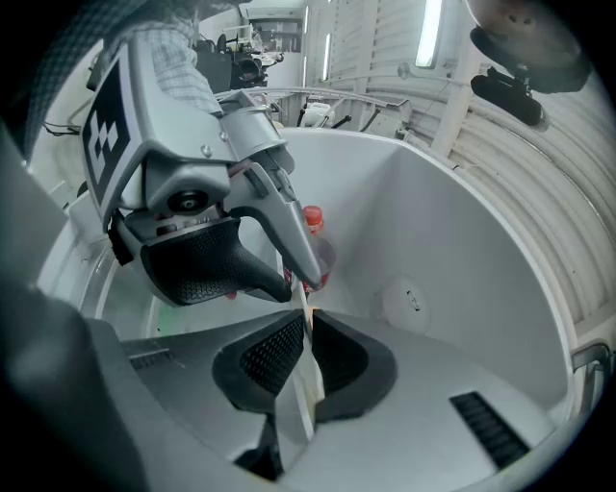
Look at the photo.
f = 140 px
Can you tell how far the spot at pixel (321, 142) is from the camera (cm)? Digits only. 18.6
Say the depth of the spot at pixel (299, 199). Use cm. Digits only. 25.4
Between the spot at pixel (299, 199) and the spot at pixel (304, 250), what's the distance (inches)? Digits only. 6.5
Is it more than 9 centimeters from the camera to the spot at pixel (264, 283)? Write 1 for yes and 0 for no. 1
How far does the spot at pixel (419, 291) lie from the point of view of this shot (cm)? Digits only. 19.6
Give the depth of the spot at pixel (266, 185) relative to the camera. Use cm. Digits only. 10.5
